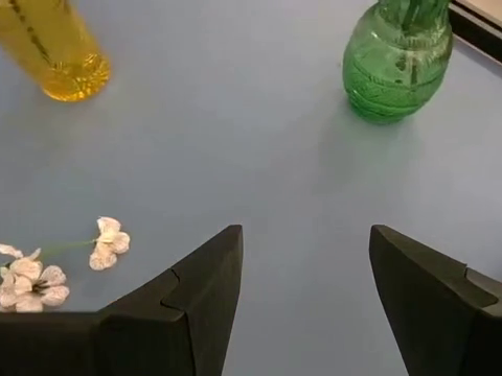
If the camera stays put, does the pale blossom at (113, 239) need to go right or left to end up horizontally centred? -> Right
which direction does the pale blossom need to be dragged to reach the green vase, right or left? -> Right
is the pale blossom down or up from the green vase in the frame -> Down
